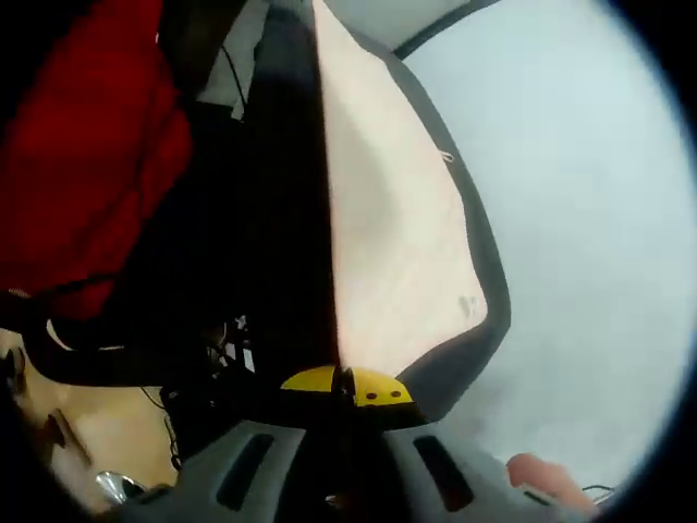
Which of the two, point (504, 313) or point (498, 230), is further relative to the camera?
point (498, 230)

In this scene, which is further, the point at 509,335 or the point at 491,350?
the point at 509,335

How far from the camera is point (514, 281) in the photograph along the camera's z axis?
547 millimetres

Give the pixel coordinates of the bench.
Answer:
[588,196]

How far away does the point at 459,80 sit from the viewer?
60.8 centimetres

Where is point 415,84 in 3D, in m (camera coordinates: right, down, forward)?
(0.260, -0.678, 0.661)

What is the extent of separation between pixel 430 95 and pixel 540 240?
27.74 inches

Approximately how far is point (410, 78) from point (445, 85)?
0.16 meters

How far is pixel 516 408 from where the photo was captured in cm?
47.2

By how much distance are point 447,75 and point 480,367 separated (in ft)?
3.33

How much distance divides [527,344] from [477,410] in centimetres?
30.1

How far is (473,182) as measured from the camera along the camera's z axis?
629mm

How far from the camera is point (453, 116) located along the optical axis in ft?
2.18

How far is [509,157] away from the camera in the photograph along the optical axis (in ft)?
1.75

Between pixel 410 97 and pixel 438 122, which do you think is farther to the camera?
pixel 438 122

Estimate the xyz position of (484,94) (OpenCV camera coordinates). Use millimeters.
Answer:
(488, -597, 547)

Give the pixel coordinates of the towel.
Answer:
[392, 240]

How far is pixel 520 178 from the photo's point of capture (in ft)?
1.69

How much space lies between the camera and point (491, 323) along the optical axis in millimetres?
394
